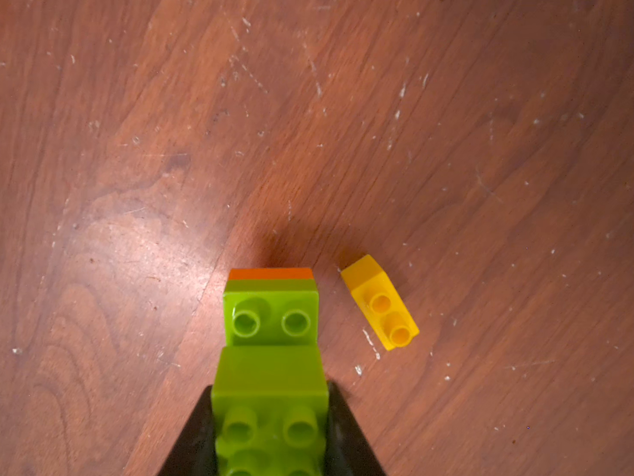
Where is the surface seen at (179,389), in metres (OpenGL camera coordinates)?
(-0.072, -0.074, -0.143)

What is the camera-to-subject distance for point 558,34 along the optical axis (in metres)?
0.125

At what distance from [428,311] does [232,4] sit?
0.486ft

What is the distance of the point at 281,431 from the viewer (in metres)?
0.079

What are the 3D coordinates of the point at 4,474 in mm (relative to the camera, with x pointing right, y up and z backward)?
(-181, -129, -143)

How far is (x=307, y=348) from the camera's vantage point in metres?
0.094

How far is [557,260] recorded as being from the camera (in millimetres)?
152

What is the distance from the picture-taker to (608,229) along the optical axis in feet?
0.498

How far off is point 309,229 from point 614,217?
0.136 metres

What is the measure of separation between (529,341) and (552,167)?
80mm

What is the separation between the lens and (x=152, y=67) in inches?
4.09

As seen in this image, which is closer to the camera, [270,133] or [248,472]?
[248,472]

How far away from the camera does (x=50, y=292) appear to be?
120 millimetres

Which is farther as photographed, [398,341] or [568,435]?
[568,435]

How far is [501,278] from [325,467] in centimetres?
11.5

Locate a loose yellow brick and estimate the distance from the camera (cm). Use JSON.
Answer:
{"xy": [381, 304], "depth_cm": 12.1}

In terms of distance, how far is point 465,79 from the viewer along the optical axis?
0.124 meters

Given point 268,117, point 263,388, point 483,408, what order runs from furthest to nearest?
point 483,408 → point 268,117 → point 263,388
